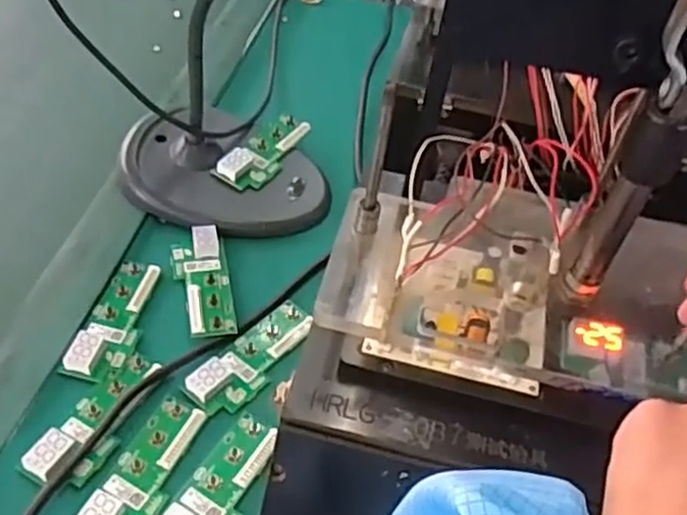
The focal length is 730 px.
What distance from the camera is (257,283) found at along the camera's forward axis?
50.9cm

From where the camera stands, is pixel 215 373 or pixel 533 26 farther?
pixel 215 373

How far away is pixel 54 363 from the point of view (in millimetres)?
443

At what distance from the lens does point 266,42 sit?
0.727m

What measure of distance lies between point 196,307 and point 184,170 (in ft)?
0.425

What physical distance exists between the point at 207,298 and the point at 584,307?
0.799 ft

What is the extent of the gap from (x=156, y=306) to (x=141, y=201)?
9.6 centimetres

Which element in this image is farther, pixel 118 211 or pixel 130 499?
pixel 118 211

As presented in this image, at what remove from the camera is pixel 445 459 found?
340mm

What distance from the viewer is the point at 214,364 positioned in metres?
0.455

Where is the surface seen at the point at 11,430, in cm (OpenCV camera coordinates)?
(-19.5, 10.1, 41.2)

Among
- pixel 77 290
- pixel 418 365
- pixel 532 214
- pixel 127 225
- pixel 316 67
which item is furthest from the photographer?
pixel 316 67

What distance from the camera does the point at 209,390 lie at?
17.34 inches

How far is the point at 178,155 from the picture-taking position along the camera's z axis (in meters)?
0.565

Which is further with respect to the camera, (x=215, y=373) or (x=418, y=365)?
(x=215, y=373)

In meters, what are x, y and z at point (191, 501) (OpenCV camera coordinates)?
(-0.084, 0.135, 0.391)

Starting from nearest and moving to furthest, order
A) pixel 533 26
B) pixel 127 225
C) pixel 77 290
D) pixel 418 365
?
pixel 533 26 < pixel 418 365 < pixel 77 290 < pixel 127 225

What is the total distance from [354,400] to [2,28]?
588 millimetres

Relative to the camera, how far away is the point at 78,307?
18.49 inches

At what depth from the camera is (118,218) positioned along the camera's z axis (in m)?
0.527

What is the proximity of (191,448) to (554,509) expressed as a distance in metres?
0.234

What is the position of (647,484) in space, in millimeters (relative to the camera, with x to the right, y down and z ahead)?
(111, 84, 268)

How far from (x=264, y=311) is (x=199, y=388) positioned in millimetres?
76
